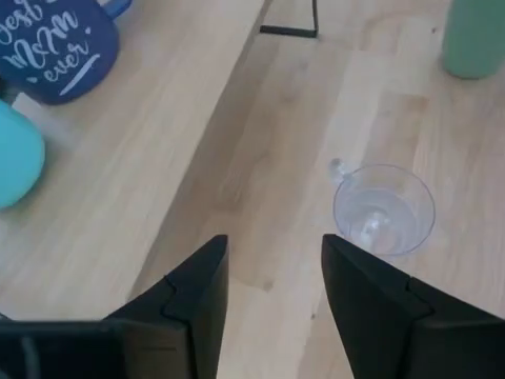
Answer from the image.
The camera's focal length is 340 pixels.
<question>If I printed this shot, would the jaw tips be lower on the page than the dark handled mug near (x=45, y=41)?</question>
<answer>Yes.</answer>
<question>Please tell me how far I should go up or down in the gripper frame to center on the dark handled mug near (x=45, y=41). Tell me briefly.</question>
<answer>You'd move 75mm up.</answer>
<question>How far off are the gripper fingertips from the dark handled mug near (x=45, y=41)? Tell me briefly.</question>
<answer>235mm, roughly.</answer>
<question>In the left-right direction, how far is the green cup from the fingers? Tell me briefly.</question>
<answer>It's 194mm to the right.</answer>
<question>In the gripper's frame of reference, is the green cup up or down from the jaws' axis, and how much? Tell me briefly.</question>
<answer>Nudge it 92mm up.</answer>
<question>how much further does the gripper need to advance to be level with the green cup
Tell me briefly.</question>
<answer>218mm more.</answer>
